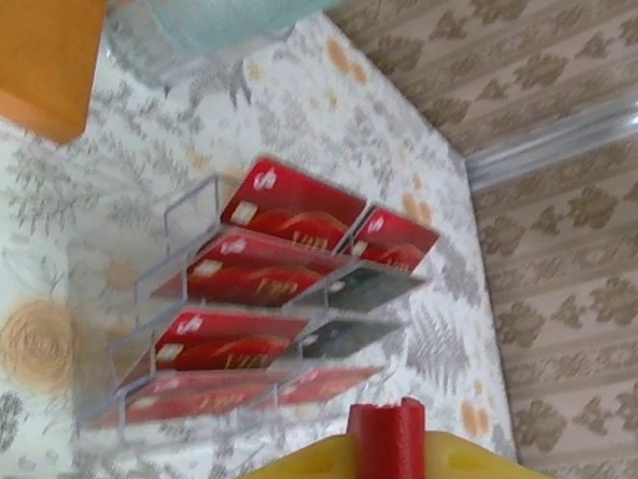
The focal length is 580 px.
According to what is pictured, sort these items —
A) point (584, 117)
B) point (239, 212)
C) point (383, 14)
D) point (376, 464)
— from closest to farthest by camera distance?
point (376, 464) → point (239, 212) → point (383, 14) → point (584, 117)

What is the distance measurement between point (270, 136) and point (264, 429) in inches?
8.70

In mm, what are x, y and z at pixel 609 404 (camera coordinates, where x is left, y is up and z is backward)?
(-367, -209, -684)

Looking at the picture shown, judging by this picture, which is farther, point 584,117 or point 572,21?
point 584,117

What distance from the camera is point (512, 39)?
66.8 cm

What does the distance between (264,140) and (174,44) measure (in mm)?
128

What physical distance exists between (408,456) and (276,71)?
45.9cm

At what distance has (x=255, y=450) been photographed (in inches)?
13.45

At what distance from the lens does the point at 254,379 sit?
11.38 inches

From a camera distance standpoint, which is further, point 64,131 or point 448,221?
point 448,221

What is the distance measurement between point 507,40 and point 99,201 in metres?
0.54

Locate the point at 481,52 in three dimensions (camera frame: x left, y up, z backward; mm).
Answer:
(-198, 228, -687)

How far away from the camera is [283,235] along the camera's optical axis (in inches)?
10.92

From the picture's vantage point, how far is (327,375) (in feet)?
1.12

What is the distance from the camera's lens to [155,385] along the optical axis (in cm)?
24.4

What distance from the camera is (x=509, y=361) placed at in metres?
0.79

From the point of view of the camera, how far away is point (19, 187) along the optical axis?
27.6 cm
